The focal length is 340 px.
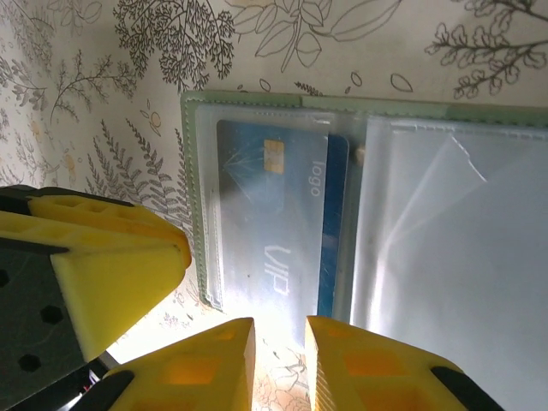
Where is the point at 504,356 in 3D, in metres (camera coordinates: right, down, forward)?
(0.065, 0.043, 0.093)

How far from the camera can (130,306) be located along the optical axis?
107mm

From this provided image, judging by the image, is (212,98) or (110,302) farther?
(212,98)

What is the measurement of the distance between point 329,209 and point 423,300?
0.133 ft

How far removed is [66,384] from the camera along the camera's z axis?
0.36m

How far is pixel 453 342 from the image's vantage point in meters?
0.10

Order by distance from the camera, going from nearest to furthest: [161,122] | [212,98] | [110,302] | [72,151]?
[110,302]
[212,98]
[161,122]
[72,151]

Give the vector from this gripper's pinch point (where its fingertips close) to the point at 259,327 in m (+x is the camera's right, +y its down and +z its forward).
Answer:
(-0.009, 0.023, 0.067)

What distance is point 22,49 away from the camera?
23.9cm

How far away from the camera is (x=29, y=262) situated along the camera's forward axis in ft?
0.30

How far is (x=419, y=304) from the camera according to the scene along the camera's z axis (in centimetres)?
10.2

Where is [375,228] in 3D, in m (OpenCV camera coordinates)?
(0.031, 0.007, 0.105)

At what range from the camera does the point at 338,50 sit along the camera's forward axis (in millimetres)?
98

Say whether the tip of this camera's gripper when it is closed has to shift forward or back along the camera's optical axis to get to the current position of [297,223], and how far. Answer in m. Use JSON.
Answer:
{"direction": "forward", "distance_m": 0.031}

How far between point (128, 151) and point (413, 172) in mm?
158

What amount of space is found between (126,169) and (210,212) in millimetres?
74

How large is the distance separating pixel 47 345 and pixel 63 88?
7.22 inches

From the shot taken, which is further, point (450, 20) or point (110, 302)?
point (110, 302)

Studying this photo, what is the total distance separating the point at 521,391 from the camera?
0.308ft

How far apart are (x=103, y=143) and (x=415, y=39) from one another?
0.19 meters

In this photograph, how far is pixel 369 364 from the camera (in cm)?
7.1

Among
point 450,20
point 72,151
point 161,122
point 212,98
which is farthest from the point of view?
point 72,151

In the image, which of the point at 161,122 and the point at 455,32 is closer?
the point at 455,32

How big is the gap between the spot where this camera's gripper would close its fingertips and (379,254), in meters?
0.04

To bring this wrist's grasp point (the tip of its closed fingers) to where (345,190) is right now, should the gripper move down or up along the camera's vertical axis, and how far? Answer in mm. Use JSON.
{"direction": "up", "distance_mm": 40}

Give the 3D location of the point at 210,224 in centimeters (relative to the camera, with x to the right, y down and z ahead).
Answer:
(-3.2, 0.9, 16.1)
